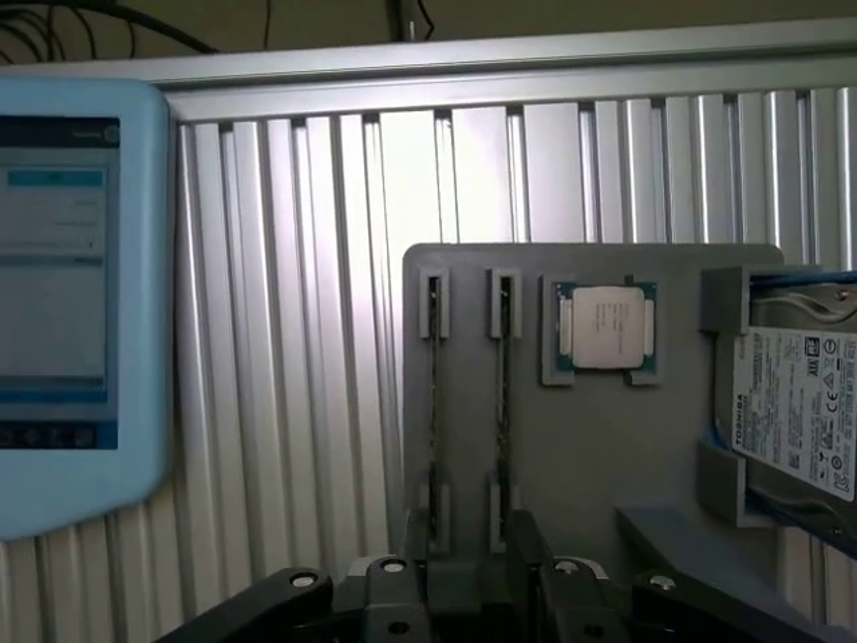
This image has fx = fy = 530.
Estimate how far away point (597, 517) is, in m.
0.288
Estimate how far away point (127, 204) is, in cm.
25.7
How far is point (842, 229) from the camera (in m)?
0.293
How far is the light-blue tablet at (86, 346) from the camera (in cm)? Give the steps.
Real span ≈ 21.6 cm
Endpoints: (86, 79), (86, 517)
Span in the image = 517 - 79 = 438 px
Depth = focal length * real span / span in the image = 530 * 21.6 / 438 = 26.1 cm
